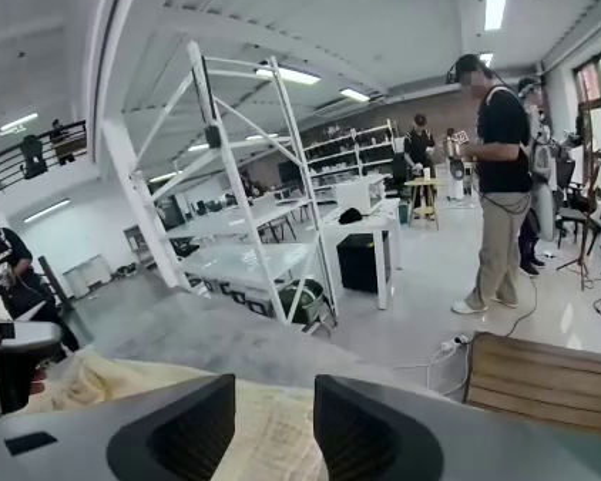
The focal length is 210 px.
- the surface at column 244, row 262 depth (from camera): 174.2 centimeters.
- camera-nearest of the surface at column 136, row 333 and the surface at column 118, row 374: The surface at column 118, row 374.
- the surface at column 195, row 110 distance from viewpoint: 131.7 centimeters.
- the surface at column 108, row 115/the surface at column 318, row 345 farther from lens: The surface at column 108, row 115.
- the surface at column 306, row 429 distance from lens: 12.4 centimeters.
